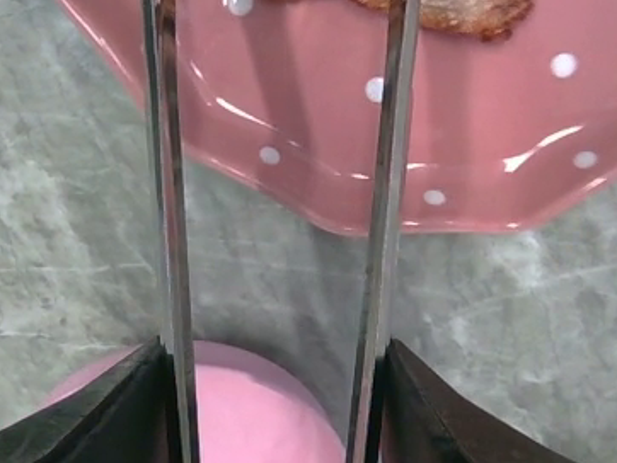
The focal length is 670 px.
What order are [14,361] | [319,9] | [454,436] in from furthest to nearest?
[14,361], [319,9], [454,436]

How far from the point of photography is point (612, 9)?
0.179 metres

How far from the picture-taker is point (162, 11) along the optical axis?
0.183 meters

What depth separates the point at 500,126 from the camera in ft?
0.618

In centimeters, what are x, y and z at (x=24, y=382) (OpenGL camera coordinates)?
(-10.0, -5.3, -23.2)

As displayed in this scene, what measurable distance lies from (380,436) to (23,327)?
145 millimetres

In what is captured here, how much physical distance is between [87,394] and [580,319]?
0.166 meters

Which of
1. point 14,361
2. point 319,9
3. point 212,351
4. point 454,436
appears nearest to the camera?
point 454,436

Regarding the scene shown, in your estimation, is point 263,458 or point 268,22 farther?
point 263,458

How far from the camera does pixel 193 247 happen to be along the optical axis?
214 mm

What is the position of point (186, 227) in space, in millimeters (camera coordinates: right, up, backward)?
(-38, 1, -211)

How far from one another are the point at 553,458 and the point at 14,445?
69mm

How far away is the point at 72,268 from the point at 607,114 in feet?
0.550

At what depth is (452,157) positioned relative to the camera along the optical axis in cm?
19.1

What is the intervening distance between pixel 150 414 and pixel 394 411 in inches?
1.73

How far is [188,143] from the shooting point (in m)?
0.180

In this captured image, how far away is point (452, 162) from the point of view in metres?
0.191

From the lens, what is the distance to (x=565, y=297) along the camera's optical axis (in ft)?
0.705

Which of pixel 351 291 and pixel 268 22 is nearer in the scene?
pixel 268 22

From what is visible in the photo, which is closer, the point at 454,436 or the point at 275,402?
the point at 454,436

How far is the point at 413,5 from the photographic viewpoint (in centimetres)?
16.9

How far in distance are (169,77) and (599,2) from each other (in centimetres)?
11.6

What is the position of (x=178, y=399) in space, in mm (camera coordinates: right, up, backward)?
(-27, -35, -136)
